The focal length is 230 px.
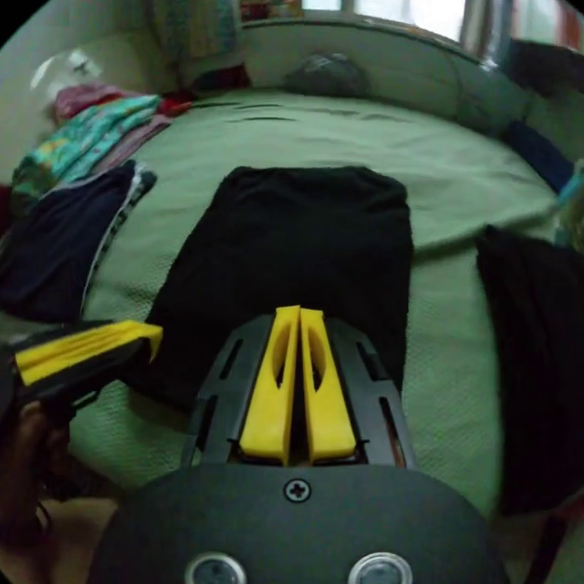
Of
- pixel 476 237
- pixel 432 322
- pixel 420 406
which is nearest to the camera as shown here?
pixel 420 406

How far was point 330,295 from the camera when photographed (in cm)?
23.7

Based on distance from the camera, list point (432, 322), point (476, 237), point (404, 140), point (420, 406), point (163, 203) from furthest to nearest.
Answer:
1. point (404, 140)
2. point (163, 203)
3. point (476, 237)
4. point (432, 322)
5. point (420, 406)

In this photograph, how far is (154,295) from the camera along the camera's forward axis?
25.9 centimetres

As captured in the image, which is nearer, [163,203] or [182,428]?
[182,428]

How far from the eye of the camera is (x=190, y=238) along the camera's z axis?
0.285 metres

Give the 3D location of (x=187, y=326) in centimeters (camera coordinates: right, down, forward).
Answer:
(-11.3, 3.4, 23.0)

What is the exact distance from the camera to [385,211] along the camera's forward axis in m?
0.291

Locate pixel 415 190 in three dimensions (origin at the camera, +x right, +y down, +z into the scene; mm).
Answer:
(223, -193, 363)

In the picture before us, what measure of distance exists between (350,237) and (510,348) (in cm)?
22.8

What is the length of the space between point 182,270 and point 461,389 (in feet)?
1.122

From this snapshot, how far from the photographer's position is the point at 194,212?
331 mm

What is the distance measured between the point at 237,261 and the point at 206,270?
38mm

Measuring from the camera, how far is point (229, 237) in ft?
0.918

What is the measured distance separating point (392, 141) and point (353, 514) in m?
0.730

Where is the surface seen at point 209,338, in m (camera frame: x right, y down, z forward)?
(-0.085, 0.046, 0.223)

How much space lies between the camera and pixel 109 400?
19.7 cm

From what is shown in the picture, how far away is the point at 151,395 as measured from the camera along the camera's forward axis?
0.640 feet

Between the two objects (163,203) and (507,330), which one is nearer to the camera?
(507,330)

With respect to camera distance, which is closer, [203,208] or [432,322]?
[432,322]

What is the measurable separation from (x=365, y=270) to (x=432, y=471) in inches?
8.63

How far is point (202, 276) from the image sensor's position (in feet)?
0.835

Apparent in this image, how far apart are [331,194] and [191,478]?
34.3 centimetres
